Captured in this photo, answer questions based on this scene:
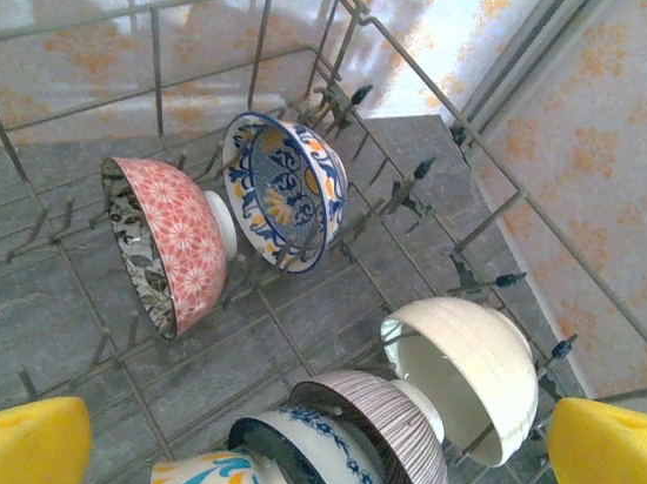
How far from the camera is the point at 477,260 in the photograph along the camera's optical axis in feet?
1.522

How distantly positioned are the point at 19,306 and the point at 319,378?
239 millimetres

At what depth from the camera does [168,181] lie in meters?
0.254

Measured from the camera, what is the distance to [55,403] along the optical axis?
8.4 cm

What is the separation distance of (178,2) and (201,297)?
0.667 feet

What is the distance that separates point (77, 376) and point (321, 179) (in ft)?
0.741

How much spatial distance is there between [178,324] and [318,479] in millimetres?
110

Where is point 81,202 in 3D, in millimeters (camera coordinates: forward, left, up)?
(390, 207, 34)

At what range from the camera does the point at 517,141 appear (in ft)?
1.776

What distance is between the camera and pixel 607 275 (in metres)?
0.462

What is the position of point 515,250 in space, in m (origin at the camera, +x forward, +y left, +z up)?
(0.557, -0.233, -0.011)

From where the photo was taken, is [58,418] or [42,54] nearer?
[58,418]

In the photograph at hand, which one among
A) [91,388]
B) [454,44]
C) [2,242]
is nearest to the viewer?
[91,388]

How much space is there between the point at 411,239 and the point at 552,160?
0.612 ft

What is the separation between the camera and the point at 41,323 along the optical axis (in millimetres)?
337

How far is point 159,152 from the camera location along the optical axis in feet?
1.422

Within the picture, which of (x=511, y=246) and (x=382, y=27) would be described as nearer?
(x=382, y=27)

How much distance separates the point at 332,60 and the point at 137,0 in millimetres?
178

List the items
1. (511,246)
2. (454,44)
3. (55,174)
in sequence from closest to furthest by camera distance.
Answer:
(55,174)
(454,44)
(511,246)

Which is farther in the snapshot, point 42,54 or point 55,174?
point 55,174

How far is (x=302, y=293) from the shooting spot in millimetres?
404

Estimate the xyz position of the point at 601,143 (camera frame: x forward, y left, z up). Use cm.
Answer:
(44.7, -27.1, 9.6)

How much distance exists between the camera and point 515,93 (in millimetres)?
519
